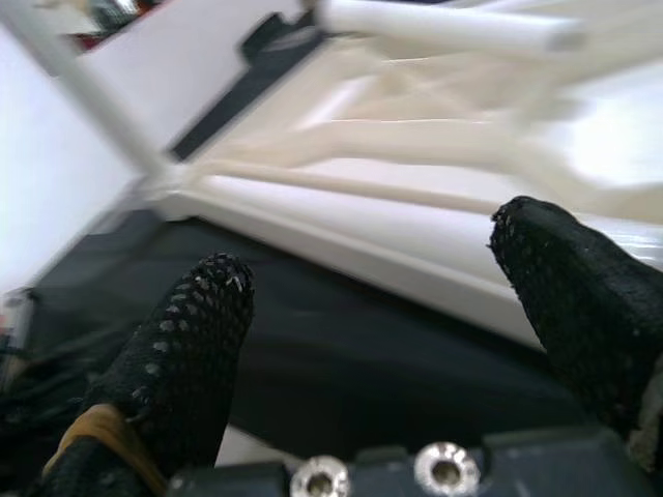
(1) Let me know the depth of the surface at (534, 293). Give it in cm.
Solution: About 8.6 centimetres.
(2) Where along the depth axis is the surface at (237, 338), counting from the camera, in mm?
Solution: 88 millimetres or so.
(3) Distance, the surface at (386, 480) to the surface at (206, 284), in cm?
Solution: They're about 4.9 centimetres apart.
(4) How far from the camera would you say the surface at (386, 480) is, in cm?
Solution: It's roughly 5.2 centimetres from the lens.
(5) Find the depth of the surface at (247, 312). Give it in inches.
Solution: Its depth is about 3.8 inches.
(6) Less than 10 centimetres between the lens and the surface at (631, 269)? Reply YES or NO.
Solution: YES
